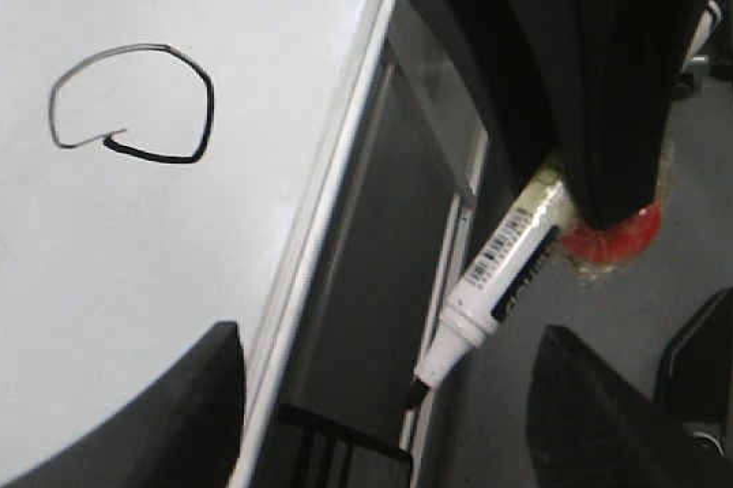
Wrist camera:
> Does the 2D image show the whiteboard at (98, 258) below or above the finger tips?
above
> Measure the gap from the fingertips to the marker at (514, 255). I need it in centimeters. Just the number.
6.1
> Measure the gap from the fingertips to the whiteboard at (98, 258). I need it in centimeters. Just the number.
25.8
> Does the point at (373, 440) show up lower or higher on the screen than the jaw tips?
lower
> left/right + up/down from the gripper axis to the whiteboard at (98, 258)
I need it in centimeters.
13.9 to the left, 8.0 down
